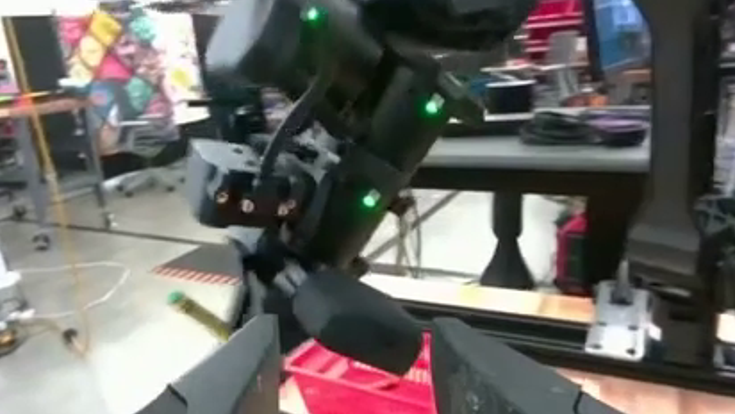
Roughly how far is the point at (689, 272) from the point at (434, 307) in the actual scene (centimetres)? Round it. 29 centimetres.
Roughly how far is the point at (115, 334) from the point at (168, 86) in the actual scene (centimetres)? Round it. 355 centimetres.
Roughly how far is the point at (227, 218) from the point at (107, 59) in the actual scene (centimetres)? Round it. 566 centimetres.
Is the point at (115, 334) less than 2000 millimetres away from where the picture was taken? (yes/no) No.
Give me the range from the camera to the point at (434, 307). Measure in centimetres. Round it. 73 centimetres.
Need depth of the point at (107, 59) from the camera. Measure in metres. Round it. 5.23 metres.
